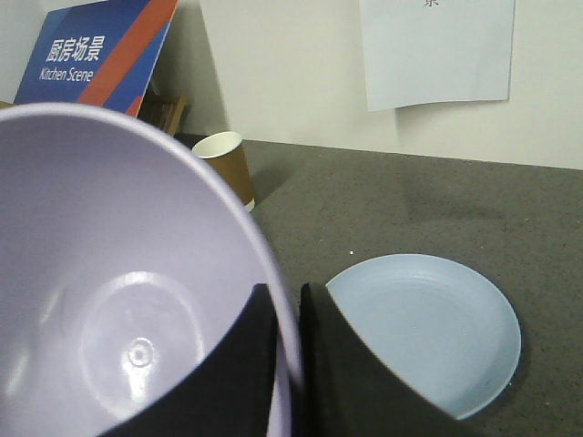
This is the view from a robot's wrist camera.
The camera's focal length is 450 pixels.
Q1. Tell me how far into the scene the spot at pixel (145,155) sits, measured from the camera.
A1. 13.2 centimeters, roughly.

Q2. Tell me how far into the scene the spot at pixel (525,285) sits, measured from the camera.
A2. 52.6 centimeters, roughly.

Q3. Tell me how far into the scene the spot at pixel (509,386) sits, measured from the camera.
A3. 43.1 centimeters, roughly.

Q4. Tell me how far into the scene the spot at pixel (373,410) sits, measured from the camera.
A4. 6.4 centimeters, roughly.

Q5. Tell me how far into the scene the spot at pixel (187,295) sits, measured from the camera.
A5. 15.5 centimeters, roughly.

